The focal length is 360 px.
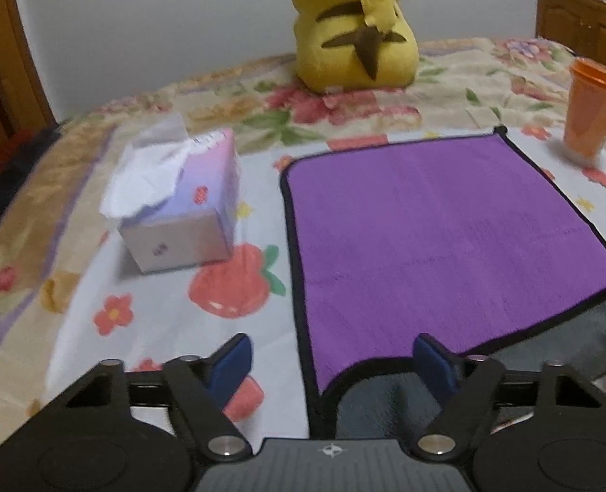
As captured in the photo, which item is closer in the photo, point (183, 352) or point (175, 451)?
point (175, 451)

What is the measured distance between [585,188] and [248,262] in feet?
1.279

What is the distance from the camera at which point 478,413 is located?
65 millimetres

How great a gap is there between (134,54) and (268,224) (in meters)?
1.543

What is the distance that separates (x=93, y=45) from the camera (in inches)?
50.00

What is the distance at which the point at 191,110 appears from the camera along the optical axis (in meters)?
0.680

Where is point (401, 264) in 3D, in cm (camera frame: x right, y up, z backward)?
(7.8, -1.4, -27.3)

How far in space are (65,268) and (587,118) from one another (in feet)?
2.165

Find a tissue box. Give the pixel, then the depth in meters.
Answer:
[183, 209], 0.274 meters

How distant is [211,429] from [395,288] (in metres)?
0.211

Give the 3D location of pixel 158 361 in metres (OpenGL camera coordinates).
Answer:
(-0.108, -0.084, -0.238)

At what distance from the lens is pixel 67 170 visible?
1.687ft

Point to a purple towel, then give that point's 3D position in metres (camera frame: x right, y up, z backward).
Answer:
(436,238), at (0.113, 0.007, -0.288)

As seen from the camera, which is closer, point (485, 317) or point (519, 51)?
point (485, 317)

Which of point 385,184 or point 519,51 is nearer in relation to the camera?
point 385,184

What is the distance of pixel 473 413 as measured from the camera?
0.066 metres

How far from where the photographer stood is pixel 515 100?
0.551m

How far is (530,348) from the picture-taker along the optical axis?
0.631 ft

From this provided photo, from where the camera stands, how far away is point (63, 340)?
0.259 m
